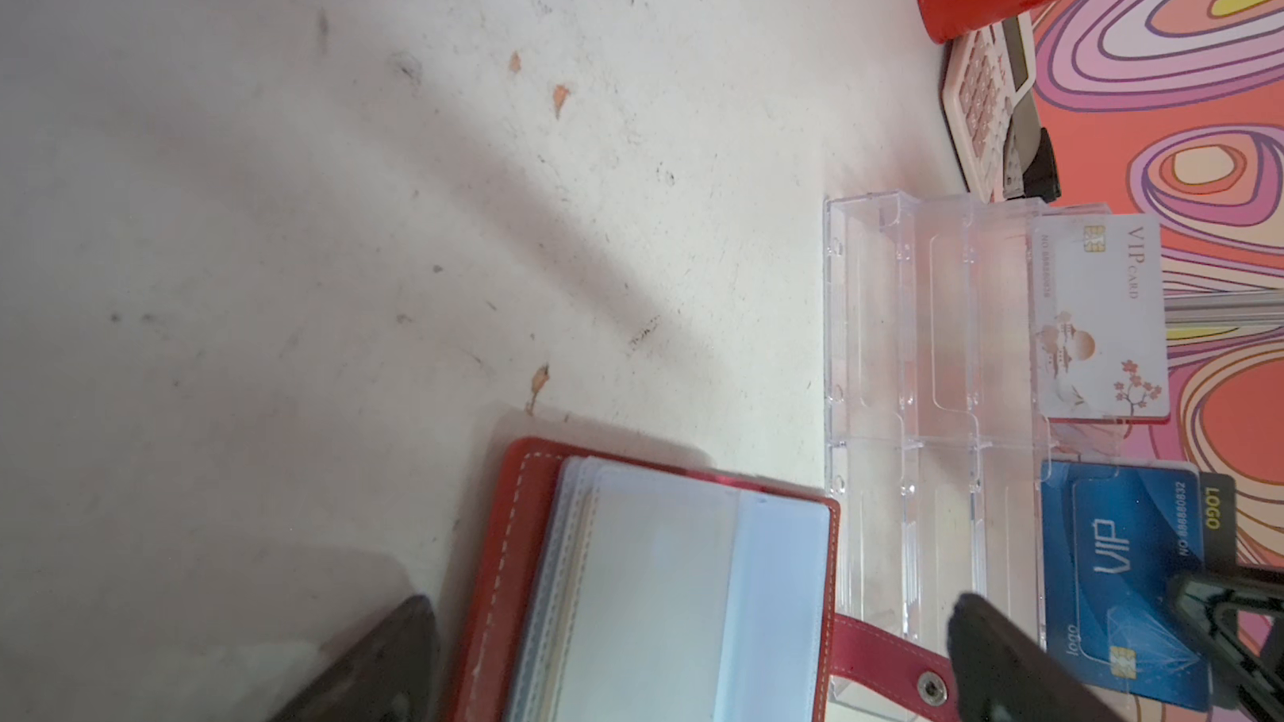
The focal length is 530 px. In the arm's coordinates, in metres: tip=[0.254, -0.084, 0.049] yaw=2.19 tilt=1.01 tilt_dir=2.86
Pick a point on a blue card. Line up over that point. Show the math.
Blue card: at (1122, 574)
Where the gripper would land: (587, 594)
Gap right in the image ≈ 0.243 m
Gap up in the image ≈ -0.044 m, after correcting for the viewing angle (in raw pixels, the point is above the landing spot)
Image right, in the arm's axes = (cos(yaw), sin(yaw)) = (cos(2.19), sin(2.19)) = (-0.580, 0.814)
Image up, in the arm's axes = (-sin(yaw), cos(yaw)) = (-0.814, -0.580)
Move = gap right × image right + gap up × image up = 0.243 × (-0.580, 0.814) + (-0.044) × (-0.814, -0.580) = (-0.105, 0.223) m
Target = tip + move = (0.254, -0.084) + (-0.105, 0.223) = (0.149, 0.139) m
Length of the move = √((-0.105)² + 0.223²) = 0.246 m
Lined up to begin with (within 0.02 m)? 0.246 ≥ 0.02, so no
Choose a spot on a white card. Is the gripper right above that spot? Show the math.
White card: at (1098, 319)
Where the gripper would land: (587, 594)
Gap right in the image ≈ 0.257 m
Gap up in the image ≈ 0.067 m
Image right, in the arm's axes = (cos(yaw), sin(yaw)) = (cos(2.19), sin(2.19)) = (-0.580, 0.814)
Image up, in the arm's axes = (-sin(yaw), cos(yaw)) = (-0.814, -0.580)
Move = gap right × image right + gap up × image up = 0.257 × (-0.580, 0.814) + 0.067 × (-0.814, -0.580) = (-0.204, 0.170) m
Target = tip + move = (0.254, -0.084) + (-0.204, 0.170) = (0.050, 0.086) m
Length of the move = √((-0.204)² + 0.170²) = 0.266 m
Lined up (within 0.02 m)? 0.266 ≥ 0.02, so no
